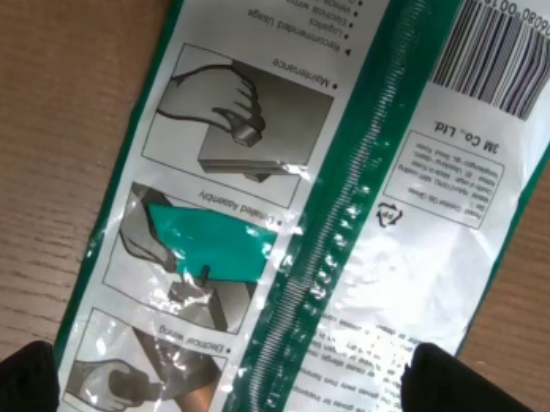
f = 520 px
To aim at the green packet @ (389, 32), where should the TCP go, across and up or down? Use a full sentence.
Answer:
To point right at the green packet, I need to shift 50 mm right and 47 mm up.
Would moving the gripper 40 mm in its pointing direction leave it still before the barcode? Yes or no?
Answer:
yes
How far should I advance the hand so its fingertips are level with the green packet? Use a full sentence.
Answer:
Counting only the direction the gripper points, the green packet is ahead of the jaw tips by 90 mm.
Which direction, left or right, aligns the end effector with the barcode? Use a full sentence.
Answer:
The barcode is positioned to the gripper's right.
